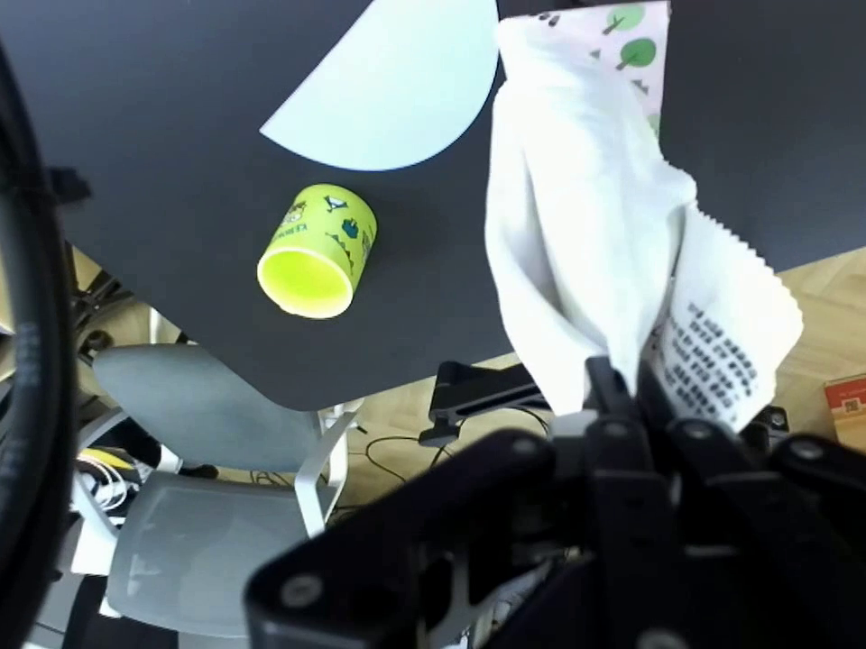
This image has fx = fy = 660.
the cup est. width	0.08 m
physical length of the cup	0.13 m
